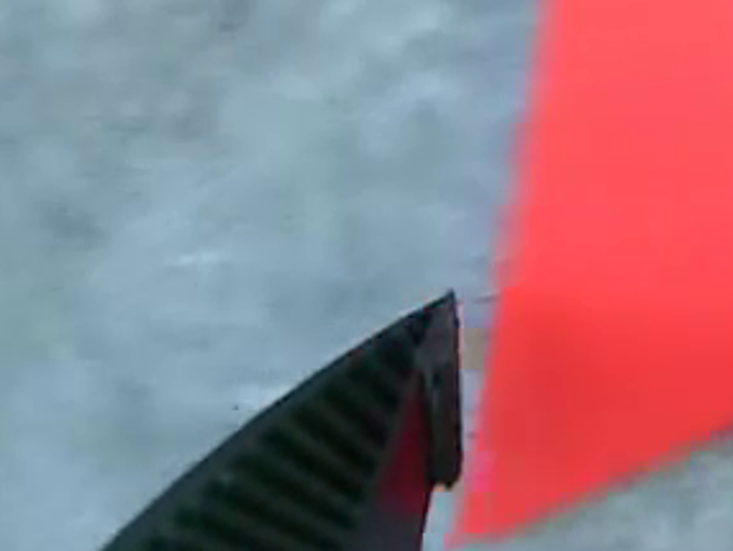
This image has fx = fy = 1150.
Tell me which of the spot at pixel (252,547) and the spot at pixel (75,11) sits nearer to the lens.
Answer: spot at pixel (252,547)
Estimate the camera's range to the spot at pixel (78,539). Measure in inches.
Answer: 7.1
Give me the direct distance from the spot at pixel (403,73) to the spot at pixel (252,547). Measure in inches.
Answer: 2.1
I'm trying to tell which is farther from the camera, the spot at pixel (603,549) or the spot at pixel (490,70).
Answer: spot at pixel (603,549)
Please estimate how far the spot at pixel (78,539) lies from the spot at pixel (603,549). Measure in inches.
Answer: 3.0
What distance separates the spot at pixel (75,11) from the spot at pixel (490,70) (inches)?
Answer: 1.9
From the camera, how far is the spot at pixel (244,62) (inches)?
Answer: 5.2
